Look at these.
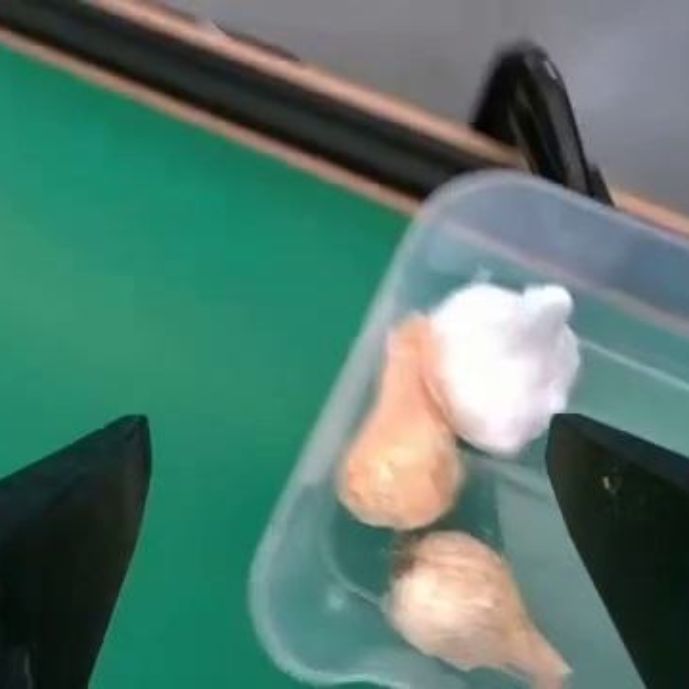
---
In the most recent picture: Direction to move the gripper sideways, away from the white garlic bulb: left.
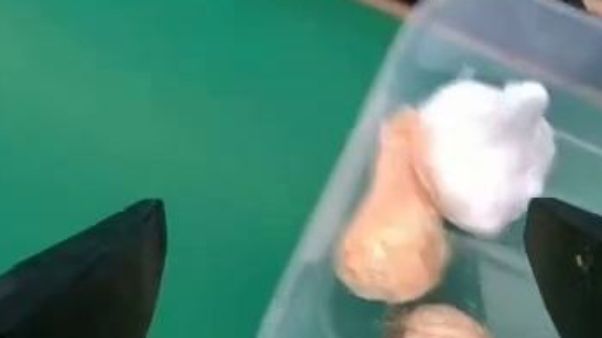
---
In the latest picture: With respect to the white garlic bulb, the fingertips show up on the left side of the frame.
